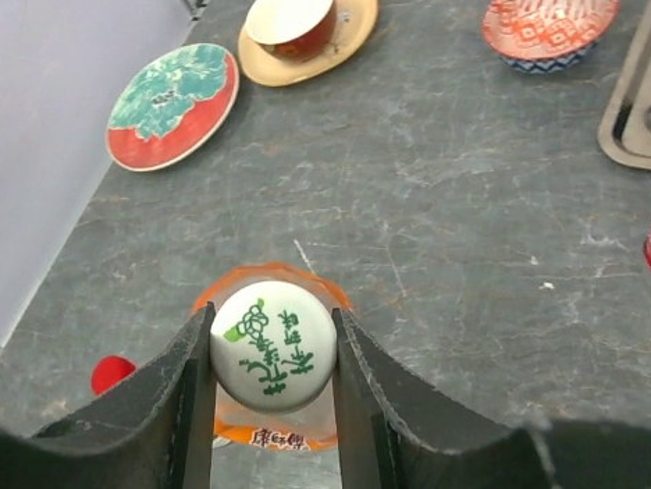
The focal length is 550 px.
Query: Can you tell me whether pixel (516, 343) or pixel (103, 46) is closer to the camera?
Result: Pixel (516, 343), I think.
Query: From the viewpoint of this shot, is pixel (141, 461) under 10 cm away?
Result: yes
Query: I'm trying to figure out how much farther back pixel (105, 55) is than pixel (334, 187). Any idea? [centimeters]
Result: Around 19.9 cm, I think.
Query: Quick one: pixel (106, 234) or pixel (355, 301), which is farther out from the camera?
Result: I'd go with pixel (106, 234).
